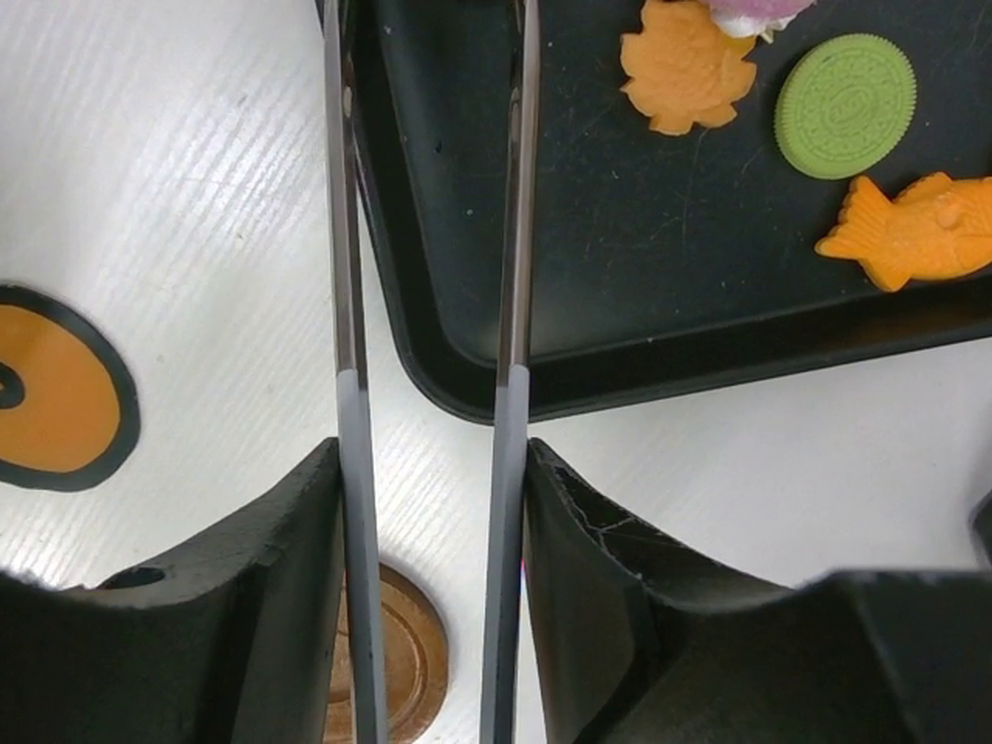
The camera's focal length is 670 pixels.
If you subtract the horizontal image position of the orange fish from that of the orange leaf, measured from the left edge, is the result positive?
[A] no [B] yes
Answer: [A] no
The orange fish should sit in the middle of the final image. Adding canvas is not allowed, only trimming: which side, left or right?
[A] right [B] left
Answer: [B] left
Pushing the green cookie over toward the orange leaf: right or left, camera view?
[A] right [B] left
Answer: [B] left
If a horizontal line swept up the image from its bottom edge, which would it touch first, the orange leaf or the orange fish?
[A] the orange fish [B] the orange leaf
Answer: [A] the orange fish
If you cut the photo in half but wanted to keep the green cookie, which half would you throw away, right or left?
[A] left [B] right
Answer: [A] left
